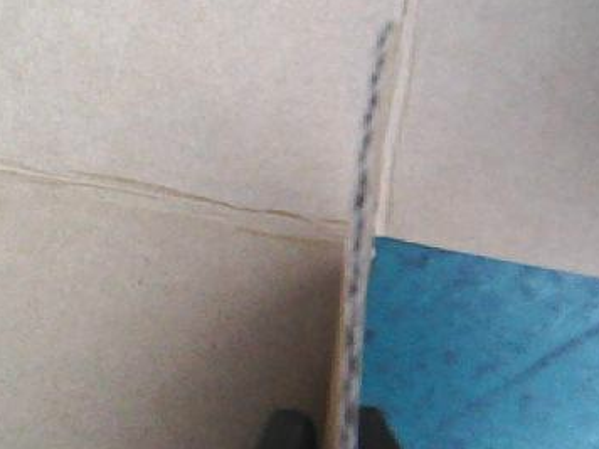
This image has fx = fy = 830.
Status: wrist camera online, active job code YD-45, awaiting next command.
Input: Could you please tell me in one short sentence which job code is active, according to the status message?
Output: The active job code is YD-45.
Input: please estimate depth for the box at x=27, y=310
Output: 177 millimetres
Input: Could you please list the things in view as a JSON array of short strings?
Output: ["brown cardboard", "blue surface", "dark gripper fingertips"]
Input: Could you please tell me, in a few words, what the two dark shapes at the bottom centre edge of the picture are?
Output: The gripper's fingertips
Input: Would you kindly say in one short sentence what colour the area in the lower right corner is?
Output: The area in the lower right corner is blue.
